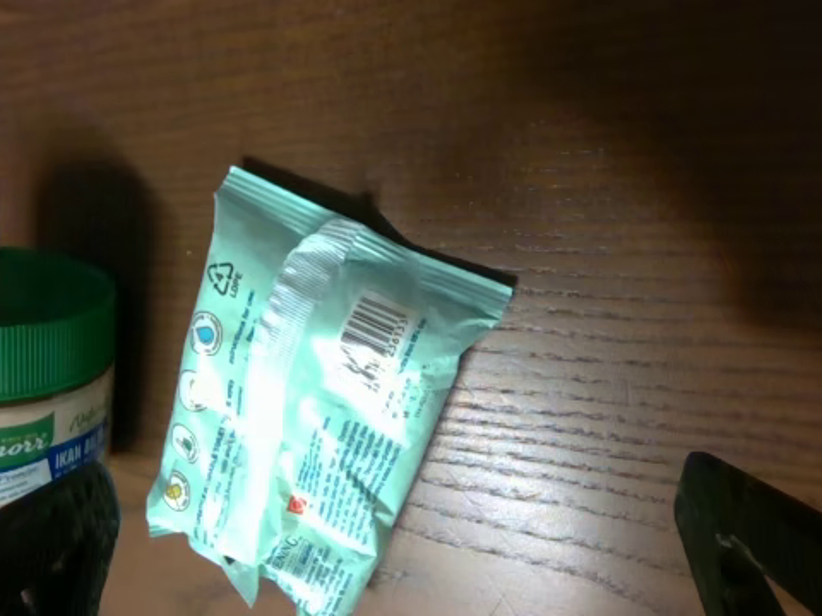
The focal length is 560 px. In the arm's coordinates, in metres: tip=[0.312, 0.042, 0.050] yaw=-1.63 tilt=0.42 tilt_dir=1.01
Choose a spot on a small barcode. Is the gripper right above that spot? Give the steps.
Small barcode: pixel (375, 331)
Where the gripper would land: (473, 383)
Error right in the picture ≈ -0.021 m
Error up in the picture ≈ 0.017 m
Picture right, in the arm's axes = (cos(yaw), sin(yaw)) = (cos(-1.63), sin(-1.63)) = (-0.059, -0.998)
Picture up, in the arm's axes = (-sin(yaw), cos(yaw)) = (0.998, -0.059)
Move = error right × picture right + error up × picture up = -0.021 × (-0.059, -0.998) + 0.017 × (0.998, -0.059) = (0.018, 0.020) m
New position = tip + move = (0.312, 0.042) + (0.018, 0.020) = (0.330, 0.062) m
Distance to move = √(0.018² + 0.020²) = 0.027 m
Lined up (within 0.02 m)? 0.027 ≥ 0.02, so no
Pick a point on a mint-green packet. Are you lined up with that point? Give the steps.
Mint-green packet: pixel (336, 324)
Where the gripper would land: (473, 383)
Error right in the picture ≈ -0.031 m
Error up in the picture ≈ 0.018 m
Picture right, in the arm's axes = (cos(yaw), sin(yaw)) = (cos(-1.63), sin(-1.63)) = (-0.059, -0.998)
Picture up, in the arm's axes = (-sin(yaw), cos(yaw)) = (0.998, -0.059)
Move = error right × picture right + error up × picture up = -0.031 × (-0.059, -0.998) + 0.018 × (0.998, -0.059) = (0.020, 0.030) m
New position = tip + move = (0.312, 0.042) + (0.020, 0.030) = (0.332, 0.072) m
Distance to move = √(0.020² + 0.030²) = 0.036 m
Lined up (within 0.02 m)? 0.036 ≥ 0.02, so no
